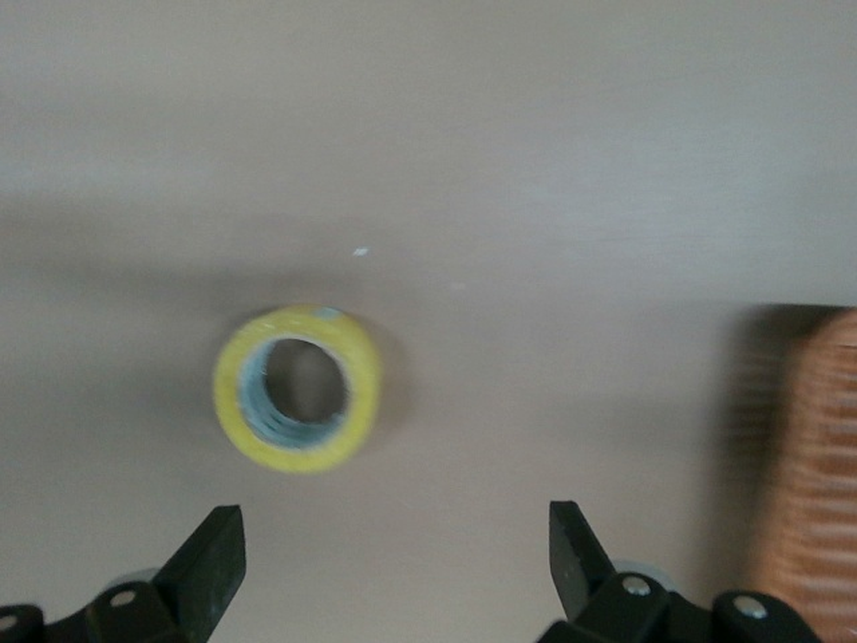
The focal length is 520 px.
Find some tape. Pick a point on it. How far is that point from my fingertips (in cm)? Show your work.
Where the fingertips would meet: at (397, 512), depth ≈ 16.4 cm
Tape: at (284, 442), depth ≈ 36.1 cm
Ahead = object depth - fingertip depth = 36.1 - 16.4 = 19.7 cm
Right of the fingertips ≈ -9.2 cm
Down from the fingertips ≈ 2.3 cm
Total distance = √(ahead² + right² + down²) = √(19.7² + (-9.2)² + 2.3²) = 21.9 cm
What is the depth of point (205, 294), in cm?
37.8
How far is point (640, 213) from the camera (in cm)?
36.1
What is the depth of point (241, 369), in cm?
35.0
